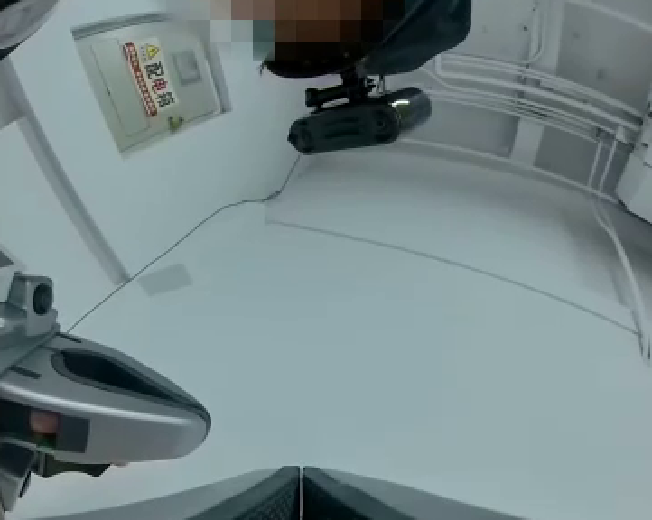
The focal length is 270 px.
I want to know how far the spot at pixel [85, 383] is from the camera. [metres] -> 0.092
Taking depth into account, what's the distance between the spot at pixel [463, 201] and the spot at pixel [244, 331] in metres? -> 1.283
Compute the depth of the spot at pixel [244, 331] in camera coordinates. [metres] -> 0.809
Tell me the distance from the viewpoint to the spot at pixel [484, 297]. [metres] -> 0.877
